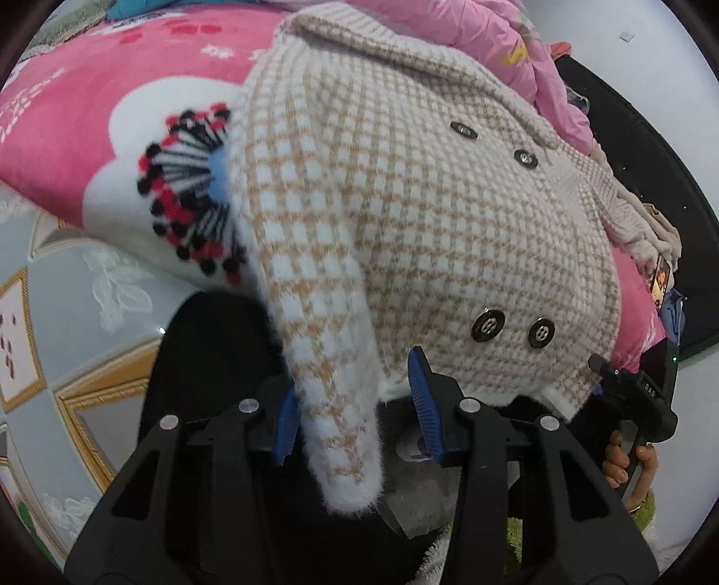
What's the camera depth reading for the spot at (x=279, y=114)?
12.6cm
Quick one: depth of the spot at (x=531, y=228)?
19.4cm
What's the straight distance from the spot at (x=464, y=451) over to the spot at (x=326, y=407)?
5.0cm
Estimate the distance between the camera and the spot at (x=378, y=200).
14.9cm
